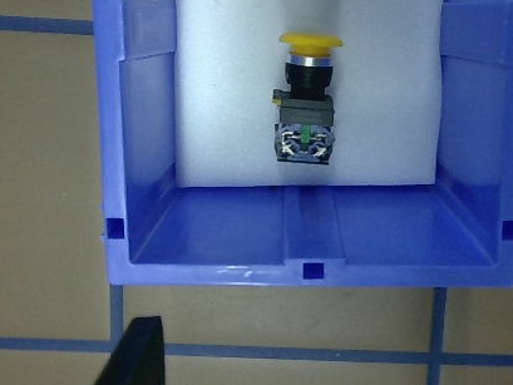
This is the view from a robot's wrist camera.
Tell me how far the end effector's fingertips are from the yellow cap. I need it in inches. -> Something like 8.3 inches.
